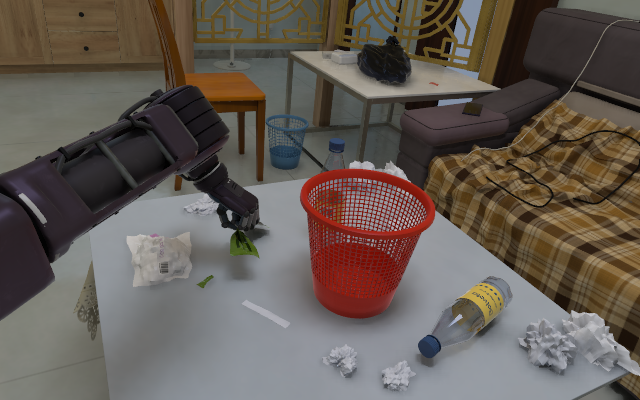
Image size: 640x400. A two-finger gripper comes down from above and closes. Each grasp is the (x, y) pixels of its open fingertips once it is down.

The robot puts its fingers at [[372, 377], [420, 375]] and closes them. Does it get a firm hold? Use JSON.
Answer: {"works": true}

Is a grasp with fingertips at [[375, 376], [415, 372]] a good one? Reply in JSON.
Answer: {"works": true}

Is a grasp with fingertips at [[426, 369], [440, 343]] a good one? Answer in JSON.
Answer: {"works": true}

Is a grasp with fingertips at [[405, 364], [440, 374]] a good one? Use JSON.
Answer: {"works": false, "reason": "misses"}

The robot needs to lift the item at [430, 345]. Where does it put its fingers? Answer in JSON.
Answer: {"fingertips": [[411, 346], [444, 358]]}

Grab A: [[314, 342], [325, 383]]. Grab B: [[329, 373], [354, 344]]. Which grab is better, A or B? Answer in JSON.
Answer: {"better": "B", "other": "misses"}

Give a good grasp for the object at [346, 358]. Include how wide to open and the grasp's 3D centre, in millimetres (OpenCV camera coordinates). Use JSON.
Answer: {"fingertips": [[326, 348], [361, 373]], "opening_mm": 70, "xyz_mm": [37, 253, 735]}

